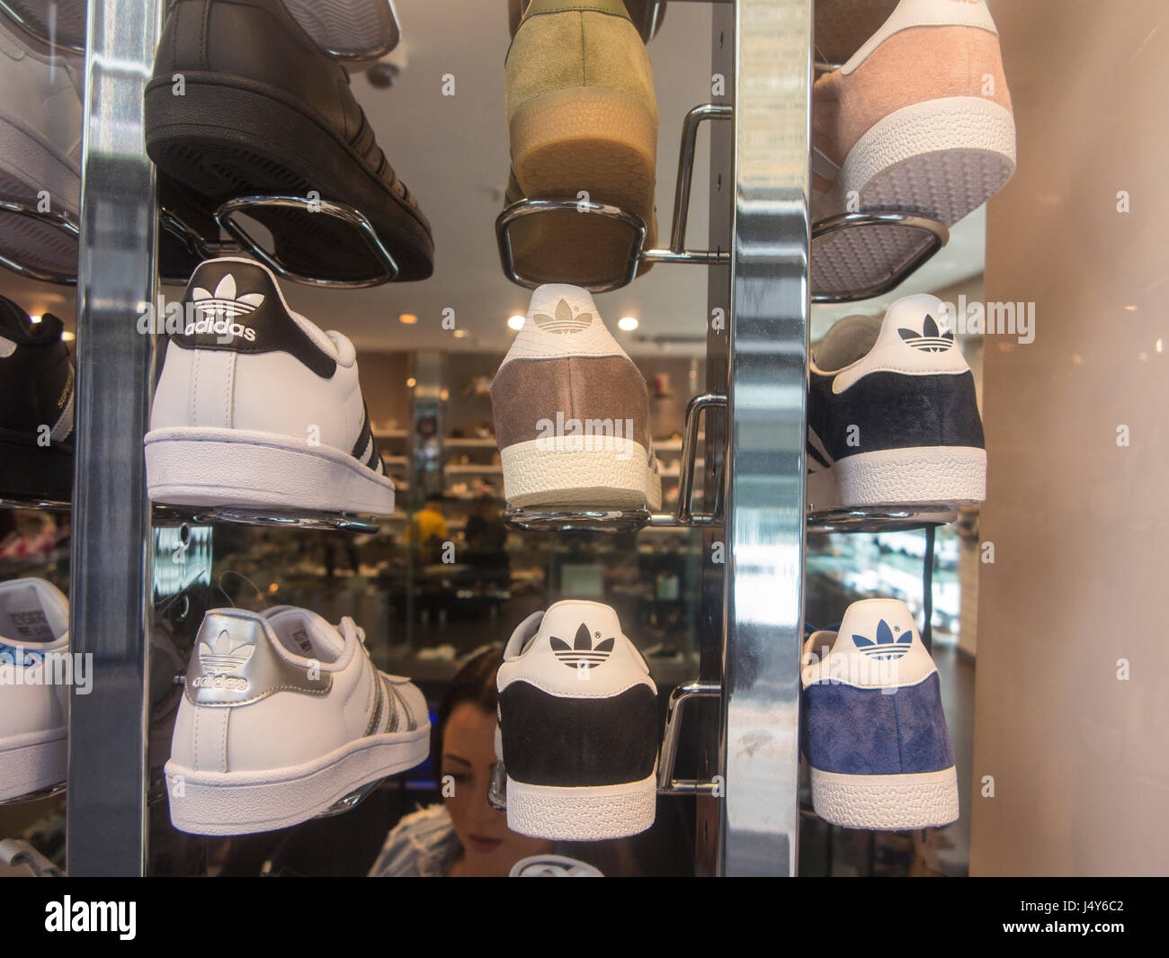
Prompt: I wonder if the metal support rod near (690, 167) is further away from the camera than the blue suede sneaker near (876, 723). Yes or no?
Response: yes

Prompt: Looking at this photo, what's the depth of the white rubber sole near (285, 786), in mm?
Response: about 312 millimeters

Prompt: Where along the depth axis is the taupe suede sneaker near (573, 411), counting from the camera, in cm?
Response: about 32.2 centimeters

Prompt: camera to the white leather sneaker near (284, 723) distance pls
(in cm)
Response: about 31.6 centimeters

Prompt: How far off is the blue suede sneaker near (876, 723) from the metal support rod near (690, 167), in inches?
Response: about 11.2 inches

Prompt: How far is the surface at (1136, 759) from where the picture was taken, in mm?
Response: about 363 millimeters

